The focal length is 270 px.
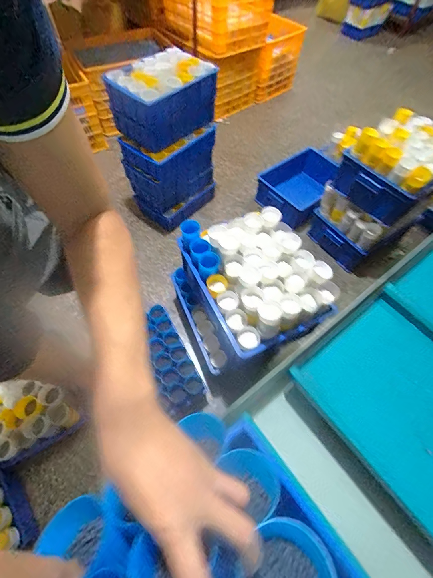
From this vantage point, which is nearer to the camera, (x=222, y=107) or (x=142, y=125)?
(x=142, y=125)

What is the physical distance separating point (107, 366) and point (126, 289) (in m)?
0.07

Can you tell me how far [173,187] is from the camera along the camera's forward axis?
1.37 m

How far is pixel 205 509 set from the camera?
19.3cm

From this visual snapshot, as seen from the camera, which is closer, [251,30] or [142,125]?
[142,125]

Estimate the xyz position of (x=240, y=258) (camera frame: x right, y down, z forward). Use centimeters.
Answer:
(7.1, -9.1, 79.5)

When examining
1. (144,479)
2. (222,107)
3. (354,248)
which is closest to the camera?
(144,479)

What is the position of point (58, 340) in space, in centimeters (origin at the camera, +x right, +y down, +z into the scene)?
(-69.6, 22.8, 118.0)

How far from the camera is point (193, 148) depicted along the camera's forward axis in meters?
1.27

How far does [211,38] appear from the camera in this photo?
149.8 cm

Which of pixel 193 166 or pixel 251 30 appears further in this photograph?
pixel 251 30

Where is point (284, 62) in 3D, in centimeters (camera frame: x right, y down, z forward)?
(44.7, -149.6, 176.4)

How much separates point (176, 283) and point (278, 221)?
49.1 centimetres

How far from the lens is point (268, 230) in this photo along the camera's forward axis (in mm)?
846

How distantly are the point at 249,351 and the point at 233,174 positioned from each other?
1.34 meters

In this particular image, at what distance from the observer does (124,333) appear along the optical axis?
0.24m

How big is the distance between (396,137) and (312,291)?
0.75 metres

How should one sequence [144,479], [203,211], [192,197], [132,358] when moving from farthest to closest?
1. [203,211]
2. [192,197]
3. [132,358]
4. [144,479]

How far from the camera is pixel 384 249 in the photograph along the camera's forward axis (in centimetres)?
124.7

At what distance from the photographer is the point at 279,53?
5.973ft

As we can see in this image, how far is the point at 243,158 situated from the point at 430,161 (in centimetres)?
114.4

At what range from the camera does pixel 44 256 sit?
44.5 cm

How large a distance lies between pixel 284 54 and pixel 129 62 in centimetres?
124.2
